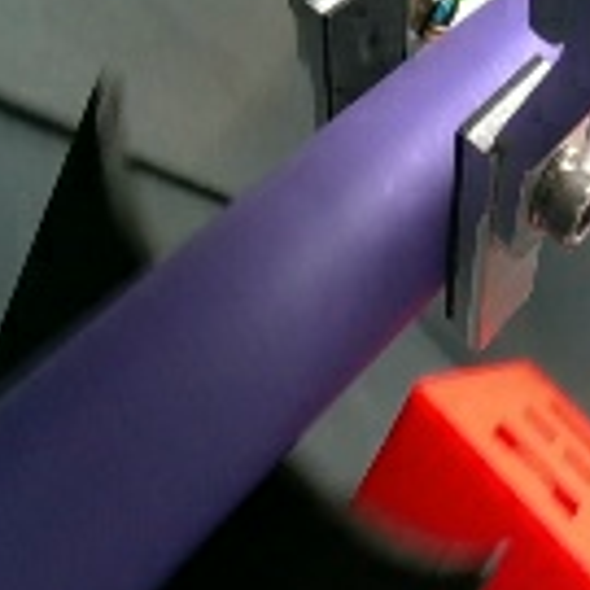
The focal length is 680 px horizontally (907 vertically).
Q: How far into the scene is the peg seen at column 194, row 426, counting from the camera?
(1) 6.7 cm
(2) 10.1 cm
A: (2) 10.1 cm
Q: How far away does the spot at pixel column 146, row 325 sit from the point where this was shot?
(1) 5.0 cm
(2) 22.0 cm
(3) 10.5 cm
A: (3) 10.5 cm
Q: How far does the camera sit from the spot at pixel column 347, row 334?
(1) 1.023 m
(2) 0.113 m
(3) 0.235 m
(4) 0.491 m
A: (2) 0.113 m
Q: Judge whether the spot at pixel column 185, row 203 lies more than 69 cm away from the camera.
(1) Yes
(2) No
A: (2) No
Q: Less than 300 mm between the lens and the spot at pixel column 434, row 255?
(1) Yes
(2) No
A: (1) Yes
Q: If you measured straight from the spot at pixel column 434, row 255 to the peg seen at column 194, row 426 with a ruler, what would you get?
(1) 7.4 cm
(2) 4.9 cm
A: (2) 4.9 cm
